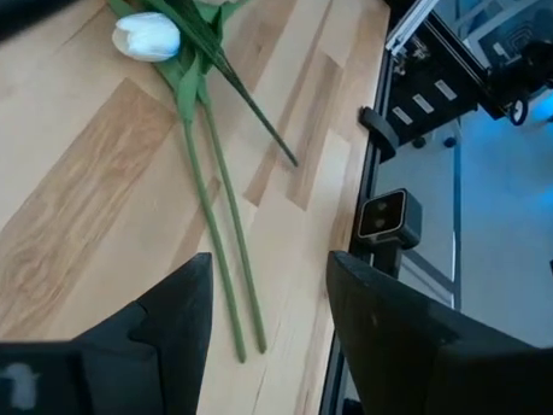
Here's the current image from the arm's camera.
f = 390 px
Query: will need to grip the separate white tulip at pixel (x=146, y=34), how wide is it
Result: about 3.1 centimeters
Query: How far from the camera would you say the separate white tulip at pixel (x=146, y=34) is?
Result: about 26.0 centimeters
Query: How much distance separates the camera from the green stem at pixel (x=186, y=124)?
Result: about 29.0 centimeters
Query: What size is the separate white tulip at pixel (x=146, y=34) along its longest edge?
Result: about 4.6 centimeters
